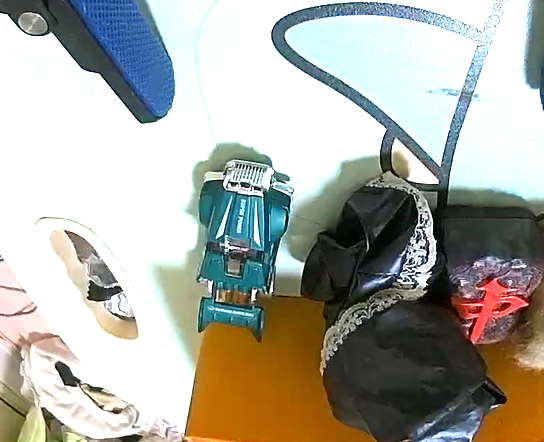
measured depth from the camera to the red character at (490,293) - 5.0 inches
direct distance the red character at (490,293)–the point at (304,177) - 2.8 inches
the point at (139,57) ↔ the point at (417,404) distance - 4.5 inches
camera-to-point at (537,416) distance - 5.6 inches
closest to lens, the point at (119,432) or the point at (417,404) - The point at (417,404)
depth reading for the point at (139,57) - 3.7 inches
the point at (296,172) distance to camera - 5.5 inches
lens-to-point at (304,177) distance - 5.6 inches
